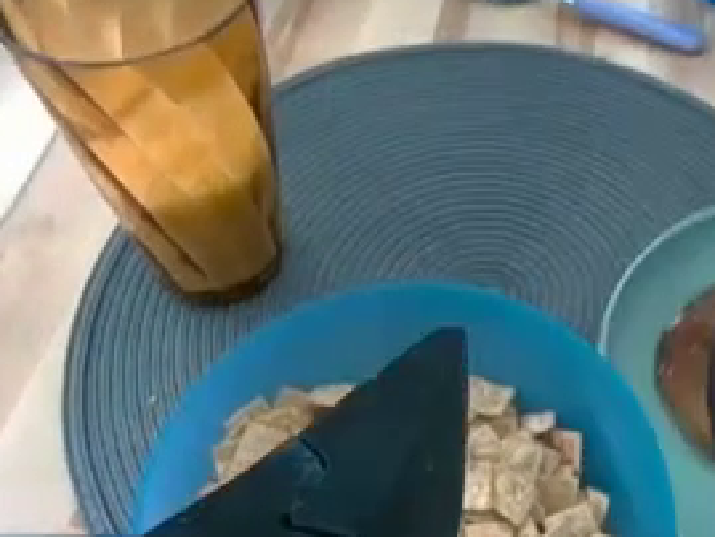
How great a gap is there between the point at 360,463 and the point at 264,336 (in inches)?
10.67

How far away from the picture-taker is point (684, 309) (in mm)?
377

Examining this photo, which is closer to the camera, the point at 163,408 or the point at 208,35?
the point at 208,35

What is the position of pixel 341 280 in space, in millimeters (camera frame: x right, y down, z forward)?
(-6, 5, 418)

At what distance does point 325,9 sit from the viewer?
1.781ft

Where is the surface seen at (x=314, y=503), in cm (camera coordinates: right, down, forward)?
(-0.3, 1.7, 6.5)

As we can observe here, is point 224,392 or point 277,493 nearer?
point 277,493

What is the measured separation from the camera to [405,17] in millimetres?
532

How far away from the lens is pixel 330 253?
0.428m

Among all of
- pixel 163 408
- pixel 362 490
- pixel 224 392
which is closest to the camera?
pixel 362 490

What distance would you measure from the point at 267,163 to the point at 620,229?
0.178m

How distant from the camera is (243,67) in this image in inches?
12.30

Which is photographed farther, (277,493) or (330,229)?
(330,229)

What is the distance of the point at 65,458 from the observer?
1.244 ft

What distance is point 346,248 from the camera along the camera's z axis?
0.429 m

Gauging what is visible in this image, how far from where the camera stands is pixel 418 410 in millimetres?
81

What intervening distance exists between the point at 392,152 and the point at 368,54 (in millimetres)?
82

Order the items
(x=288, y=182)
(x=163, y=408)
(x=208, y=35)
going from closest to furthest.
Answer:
(x=208, y=35) → (x=163, y=408) → (x=288, y=182)

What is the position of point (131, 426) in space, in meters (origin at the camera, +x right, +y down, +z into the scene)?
(-0.092, 0.065, 0.384)

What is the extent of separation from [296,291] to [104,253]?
95 mm

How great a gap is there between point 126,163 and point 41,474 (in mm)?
137

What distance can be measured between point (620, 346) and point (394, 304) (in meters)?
0.103

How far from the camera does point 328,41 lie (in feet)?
1.717
